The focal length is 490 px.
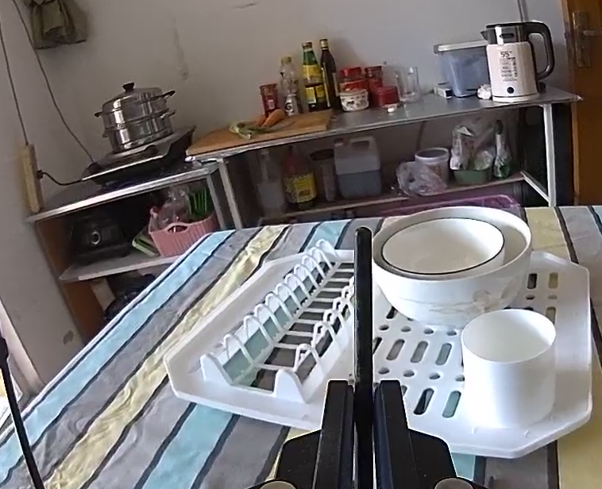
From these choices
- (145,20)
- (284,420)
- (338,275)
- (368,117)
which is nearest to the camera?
(284,420)

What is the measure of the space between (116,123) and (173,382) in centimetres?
134.2

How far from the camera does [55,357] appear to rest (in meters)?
1.59

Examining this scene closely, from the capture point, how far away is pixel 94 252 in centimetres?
169.1

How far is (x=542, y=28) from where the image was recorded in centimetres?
120.2

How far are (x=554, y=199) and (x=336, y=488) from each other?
1.56 metres

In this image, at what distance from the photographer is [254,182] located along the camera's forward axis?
1746 mm

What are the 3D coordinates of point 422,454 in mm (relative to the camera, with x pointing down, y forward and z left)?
(40, 86, -23)

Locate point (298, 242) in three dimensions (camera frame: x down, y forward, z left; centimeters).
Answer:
(-0.3, 72.1, 0.4)

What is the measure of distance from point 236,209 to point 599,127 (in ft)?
4.00

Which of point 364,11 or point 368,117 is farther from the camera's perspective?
point 364,11

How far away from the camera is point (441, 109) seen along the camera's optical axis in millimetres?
1394

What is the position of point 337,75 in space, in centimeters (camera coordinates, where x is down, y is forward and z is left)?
(-61.4, 170.6, -12.1)

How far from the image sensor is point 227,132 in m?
1.61

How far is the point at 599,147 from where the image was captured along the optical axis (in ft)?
4.58

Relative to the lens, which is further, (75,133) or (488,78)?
(75,133)

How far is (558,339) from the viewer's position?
37.9cm

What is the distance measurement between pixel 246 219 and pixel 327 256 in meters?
1.02

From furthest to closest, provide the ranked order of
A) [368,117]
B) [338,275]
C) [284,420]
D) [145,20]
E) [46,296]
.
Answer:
[145,20]
[46,296]
[368,117]
[338,275]
[284,420]

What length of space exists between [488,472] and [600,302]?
24.0 centimetres

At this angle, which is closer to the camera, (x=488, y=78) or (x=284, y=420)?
(x=284, y=420)

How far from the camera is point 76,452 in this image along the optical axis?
1.311ft

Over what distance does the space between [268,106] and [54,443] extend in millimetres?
1527
